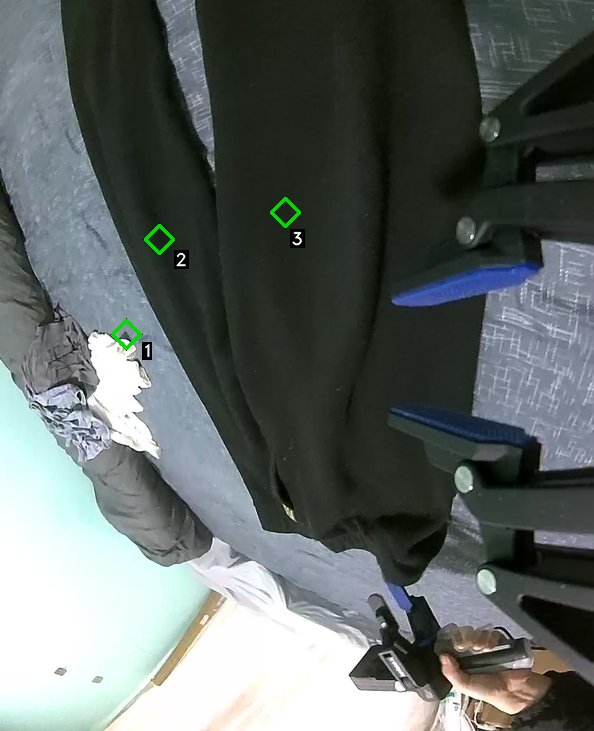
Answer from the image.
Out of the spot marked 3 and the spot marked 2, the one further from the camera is the spot marked 2.
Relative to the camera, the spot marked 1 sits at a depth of 52.0 cm.
